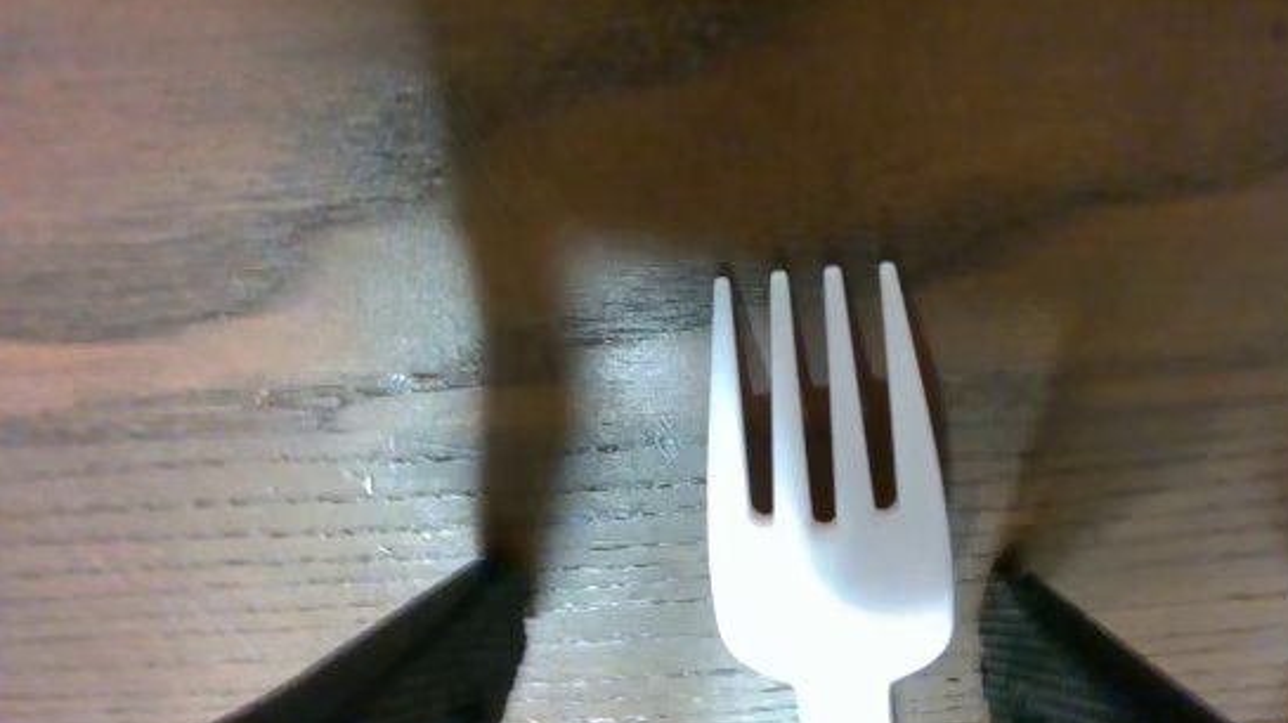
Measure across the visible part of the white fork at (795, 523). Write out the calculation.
Physical size ≈ 2.6 cm
Opposite edges: (709, 531), (944, 511)
Size in pixels = √((944 − 709)² + (531 − 511)²) = 236 px
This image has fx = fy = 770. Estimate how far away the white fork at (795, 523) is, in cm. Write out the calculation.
Distance = focal length × physical size ÷ size in pixels = 770 × 2.6 ÷ 236 = 8.5 cm
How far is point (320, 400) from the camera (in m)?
0.081
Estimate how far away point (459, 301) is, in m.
0.074
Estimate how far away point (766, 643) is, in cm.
8.9
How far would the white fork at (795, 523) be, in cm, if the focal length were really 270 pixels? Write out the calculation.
Distance = focal length × physical size ÷ size in pixels = 270 × 2.6 ÷ 236 = 3.0 cm
